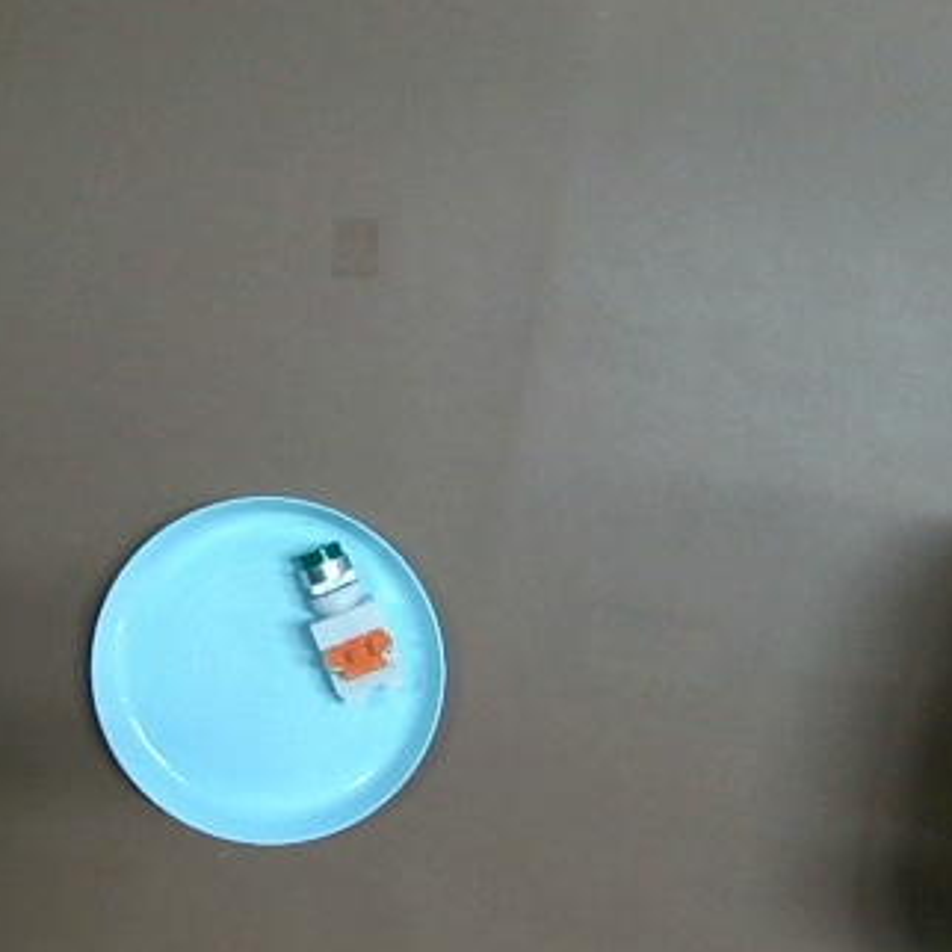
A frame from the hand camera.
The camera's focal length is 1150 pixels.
Q1. In the real world, how wide is the light blue plate in centimeters? Reply in plain English.
A1. The light blue plate: about 18.4 centimetres.

Q2. Give me the depth of the light blue plate. Use centimeters. Reply in plain English.
A2. That's 61.2 centimetres.

